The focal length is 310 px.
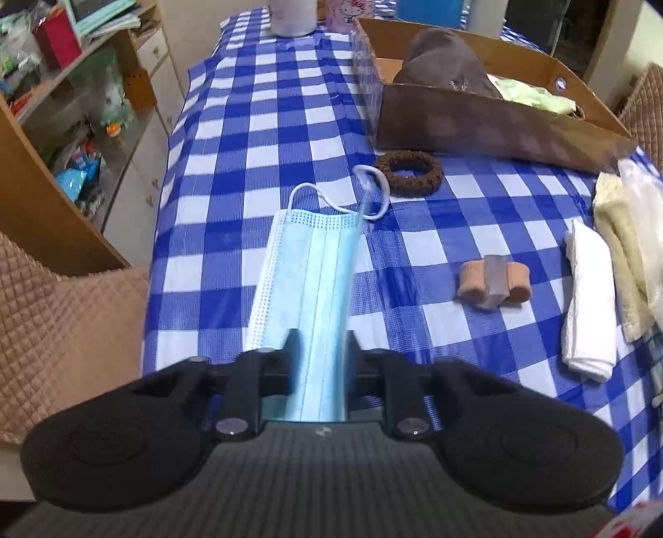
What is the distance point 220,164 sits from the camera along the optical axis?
0.248m

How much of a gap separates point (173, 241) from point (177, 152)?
0.435 feet

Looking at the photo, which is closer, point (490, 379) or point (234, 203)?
point (490, 379)

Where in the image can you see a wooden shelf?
(62, 136)

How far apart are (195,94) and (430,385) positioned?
42.7cm

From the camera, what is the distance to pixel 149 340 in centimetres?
17.2

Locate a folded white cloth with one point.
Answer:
(588, 298)

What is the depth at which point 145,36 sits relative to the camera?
740mm

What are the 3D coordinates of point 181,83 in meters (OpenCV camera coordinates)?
(-0.624, -0.793, 1.098)

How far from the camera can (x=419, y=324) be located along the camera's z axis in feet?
0.575

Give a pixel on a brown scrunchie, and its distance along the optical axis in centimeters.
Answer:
[410,174], 23.8 centimeters

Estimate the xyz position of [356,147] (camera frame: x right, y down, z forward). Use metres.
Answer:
(0.029, -0.098, 0.251)

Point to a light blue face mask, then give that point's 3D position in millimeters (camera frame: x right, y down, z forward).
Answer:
[311, 265], at (-7, 2, 195)

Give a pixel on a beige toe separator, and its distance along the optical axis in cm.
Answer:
(492, 281), 16.5 cm

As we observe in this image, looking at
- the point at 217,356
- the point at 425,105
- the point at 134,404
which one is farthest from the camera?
the point at 425,105

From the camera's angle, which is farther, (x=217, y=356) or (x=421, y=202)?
(x=421, y=202)

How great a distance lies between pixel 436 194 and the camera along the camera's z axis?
0.227 m

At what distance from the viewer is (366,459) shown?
0.051 m

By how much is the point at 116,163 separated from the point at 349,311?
2.836ft

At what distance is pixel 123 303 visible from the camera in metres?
0.522

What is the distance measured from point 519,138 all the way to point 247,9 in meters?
1.165

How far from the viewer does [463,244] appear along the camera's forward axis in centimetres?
20.3
